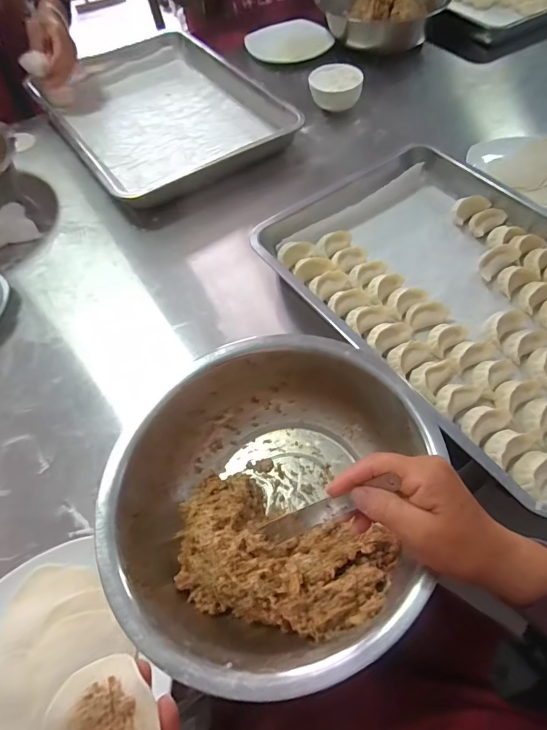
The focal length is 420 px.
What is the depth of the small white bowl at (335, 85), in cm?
78.2
